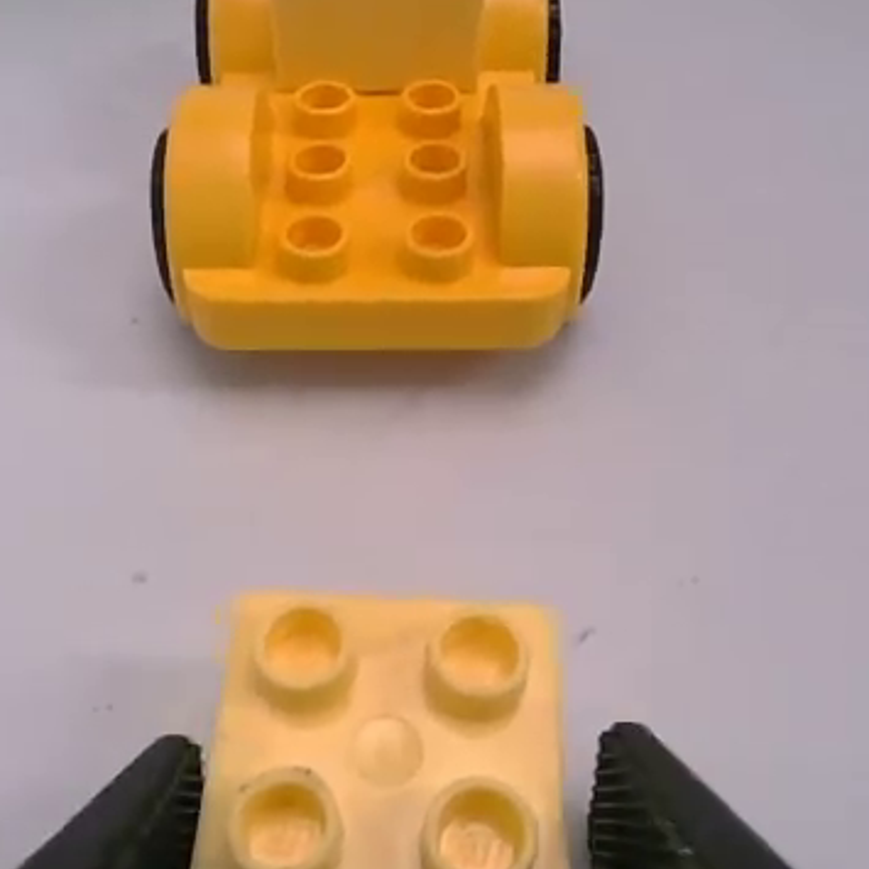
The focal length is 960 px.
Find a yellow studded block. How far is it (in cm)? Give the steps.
Location: (380, 862)
Endpoints: (204, 805), (559, 805)
Span in pixels = 559 - 204 = 355 px
Actual span: about 3.0 cm
Depth = focal length * actual span / span in pixels = 960 * 3.0 / 355 = 8.1 cm
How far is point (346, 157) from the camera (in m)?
0.133
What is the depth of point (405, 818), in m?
0.080
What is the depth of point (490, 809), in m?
0.079
